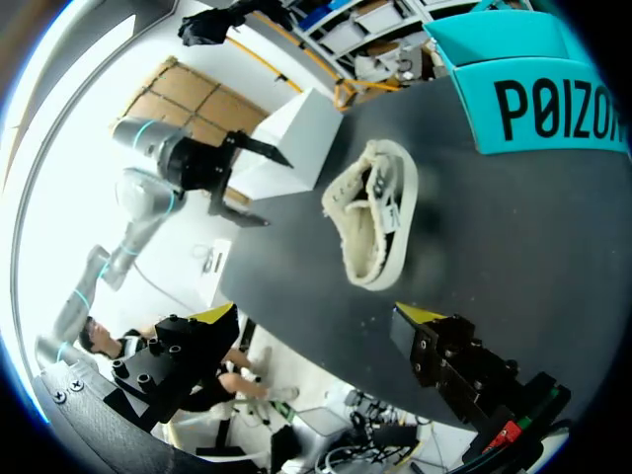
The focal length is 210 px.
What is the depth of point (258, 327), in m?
1.67
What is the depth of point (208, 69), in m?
1.27
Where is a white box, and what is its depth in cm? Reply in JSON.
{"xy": [301, 128], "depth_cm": 49.2}
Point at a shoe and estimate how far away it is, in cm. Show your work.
Position in the image: (358, 214)
Edges: (322, 203), (411, 221)
Size in the image = sqrt((411 - 322)^2 + (221 - 203)^2) = 91 px
Physical size ≈ 13.5 cm
Distance = focal length * physical size / size in the image = 210 * 13.5 / 91 = 31.2 cm
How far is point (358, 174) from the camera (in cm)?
30.3
